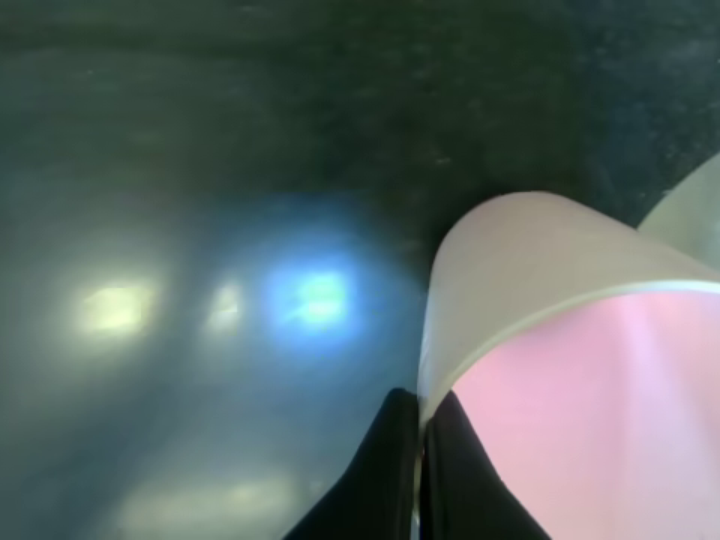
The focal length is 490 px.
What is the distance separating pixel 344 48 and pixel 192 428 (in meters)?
0.159

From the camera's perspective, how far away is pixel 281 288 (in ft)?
0.621

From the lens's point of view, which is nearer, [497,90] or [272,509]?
[497,90]

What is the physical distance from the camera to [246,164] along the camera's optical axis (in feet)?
0.563

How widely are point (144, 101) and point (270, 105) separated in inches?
1.54

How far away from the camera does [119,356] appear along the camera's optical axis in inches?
7.50

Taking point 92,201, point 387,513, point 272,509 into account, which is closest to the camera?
point 387,513

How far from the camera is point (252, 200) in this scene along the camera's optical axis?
176 mm

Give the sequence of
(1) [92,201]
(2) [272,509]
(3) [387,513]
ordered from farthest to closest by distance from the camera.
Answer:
(2) [272,509]
(1) [92,201]
(3) [387,513]

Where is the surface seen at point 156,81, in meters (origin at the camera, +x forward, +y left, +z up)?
(0.158, 0.064, 0.060)

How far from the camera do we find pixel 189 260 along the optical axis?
182 mm

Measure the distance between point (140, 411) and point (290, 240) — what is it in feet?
0.302

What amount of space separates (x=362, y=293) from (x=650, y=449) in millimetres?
110

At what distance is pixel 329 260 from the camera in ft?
0.617

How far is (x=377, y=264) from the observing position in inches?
7.46

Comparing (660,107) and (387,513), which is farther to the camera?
(660,107)

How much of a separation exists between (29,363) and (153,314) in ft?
0.152

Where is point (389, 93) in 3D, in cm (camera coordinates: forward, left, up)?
(16.9, -1.1, 6.2)

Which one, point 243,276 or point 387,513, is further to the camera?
point 243,276

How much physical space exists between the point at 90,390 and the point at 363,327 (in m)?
0.107

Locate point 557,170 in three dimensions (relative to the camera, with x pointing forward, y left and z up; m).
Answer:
(0.182, -0.076, 0.039)

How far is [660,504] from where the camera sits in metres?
0.121

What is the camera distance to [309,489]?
22.6 cm
